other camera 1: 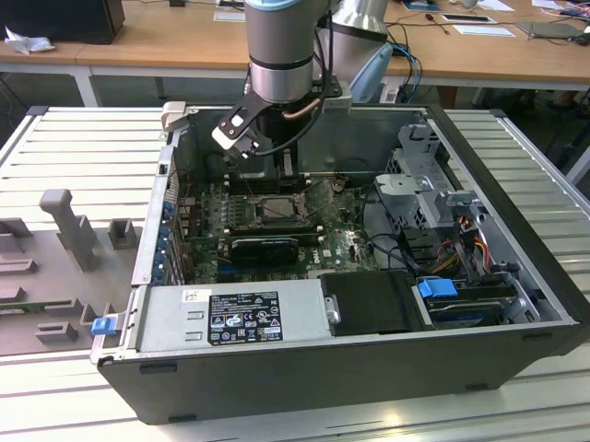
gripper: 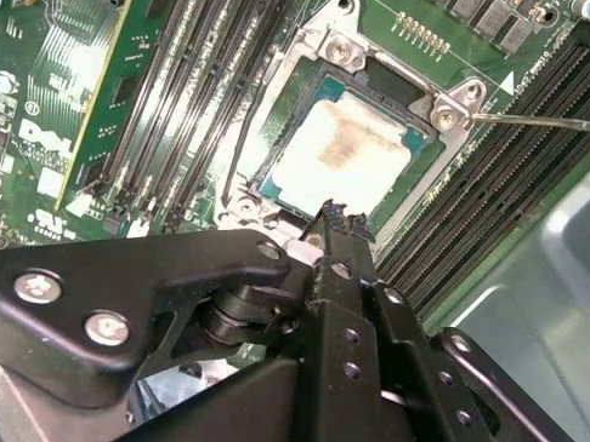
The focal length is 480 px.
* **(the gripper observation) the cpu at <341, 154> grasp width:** 44 millimetres.
